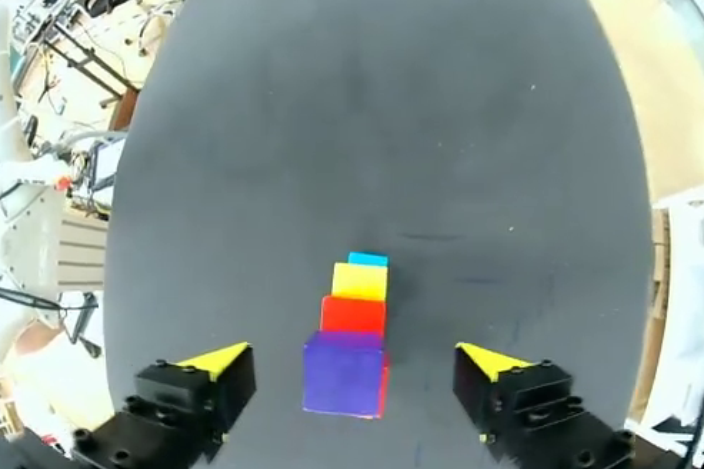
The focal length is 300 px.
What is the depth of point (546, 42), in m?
0.274
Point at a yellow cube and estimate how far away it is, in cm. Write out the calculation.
Position in the image: (357, 280)
Endpoints: (332, 279), (385, 283)
Apparent size = sqrt((385 - 332)^2 + (283 - 279)^2) = 53 px
True size ≈ 3.0 cm
Distance from the camera = focal length * true size / apparent size = 300 * 3.0 / 53 = 17.0 cm
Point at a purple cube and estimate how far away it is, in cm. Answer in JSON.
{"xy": [344, 362], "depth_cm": 13.1}
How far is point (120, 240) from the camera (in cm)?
26.9
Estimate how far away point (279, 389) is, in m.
0.250
